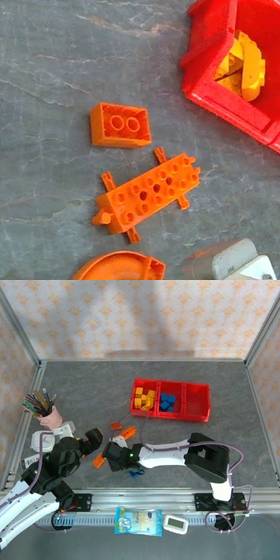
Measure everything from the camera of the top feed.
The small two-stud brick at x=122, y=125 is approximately 3.6 cm in width.
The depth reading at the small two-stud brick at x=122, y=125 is 30.3 cm.
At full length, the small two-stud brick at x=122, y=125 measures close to 5.3 cm.
